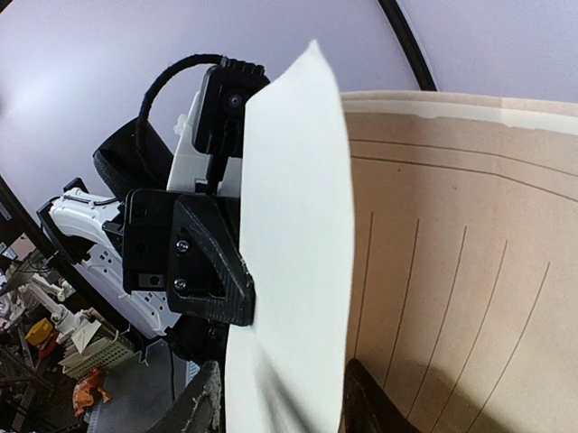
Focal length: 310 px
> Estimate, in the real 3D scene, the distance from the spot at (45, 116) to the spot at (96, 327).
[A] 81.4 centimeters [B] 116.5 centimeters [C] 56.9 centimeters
C
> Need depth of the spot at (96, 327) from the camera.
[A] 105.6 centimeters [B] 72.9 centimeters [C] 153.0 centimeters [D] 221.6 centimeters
B
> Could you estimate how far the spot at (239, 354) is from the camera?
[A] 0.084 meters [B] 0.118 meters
B
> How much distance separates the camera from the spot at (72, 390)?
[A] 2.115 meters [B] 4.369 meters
A
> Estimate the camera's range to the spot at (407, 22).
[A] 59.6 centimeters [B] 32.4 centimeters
A
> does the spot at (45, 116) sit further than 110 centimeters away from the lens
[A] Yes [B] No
B
